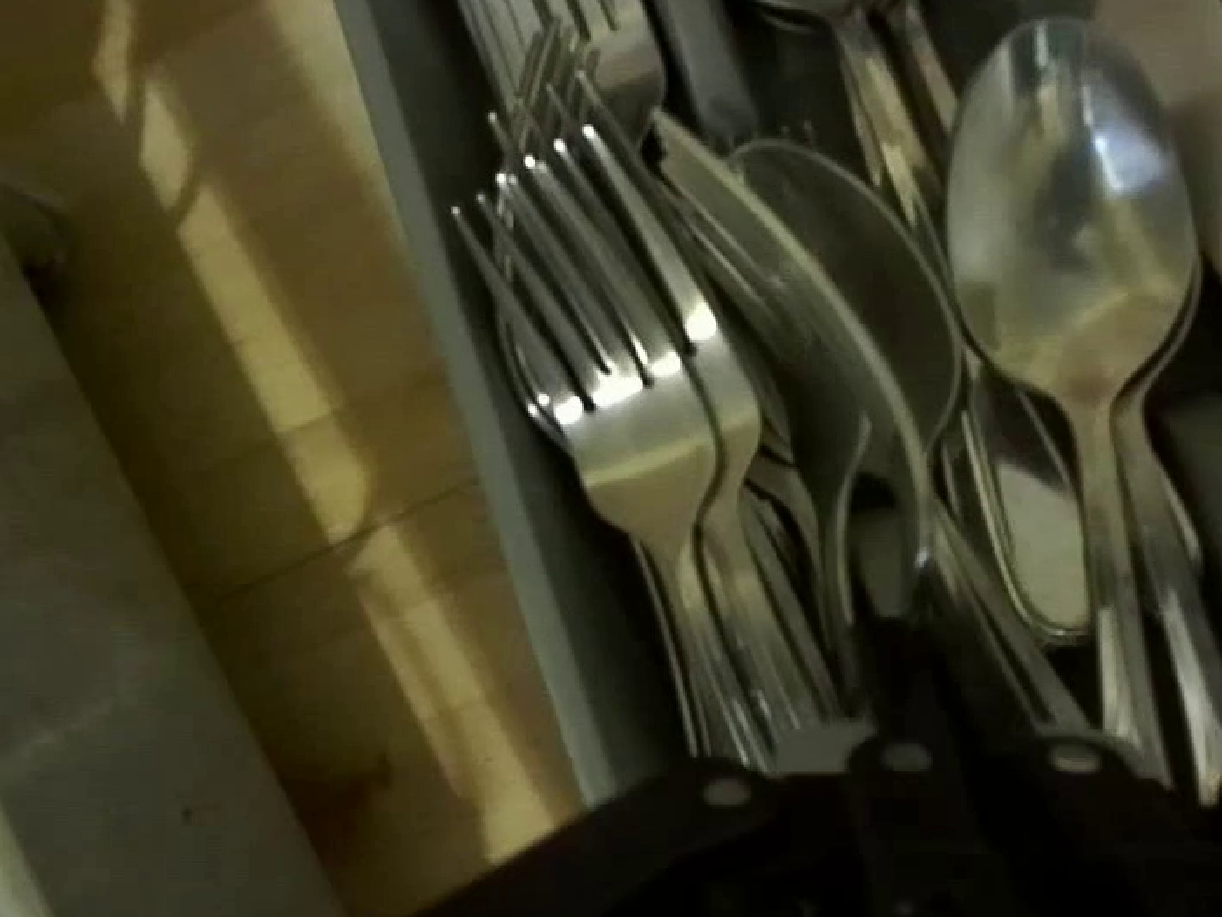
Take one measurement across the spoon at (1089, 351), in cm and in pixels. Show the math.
Actual size ≈ 12.8 cm
Opposite edges: (1032, 24), (1161, 755)
Size in the image = √((1161 - 1032)² + (755 - 24)²) = 742 px
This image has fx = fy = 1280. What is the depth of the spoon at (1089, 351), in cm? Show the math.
Depth = focal length × actual size / size in the image = 1280 × 12.8 / 742 = 22.1 cm
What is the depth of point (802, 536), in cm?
23.5
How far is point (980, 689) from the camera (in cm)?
14.6
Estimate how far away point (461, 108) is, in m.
0.256
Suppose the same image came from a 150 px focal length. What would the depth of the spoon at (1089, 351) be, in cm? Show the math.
Depth = focal length × actual size / size in the image = 150 × 12.8 / 742 = 2.6 cm
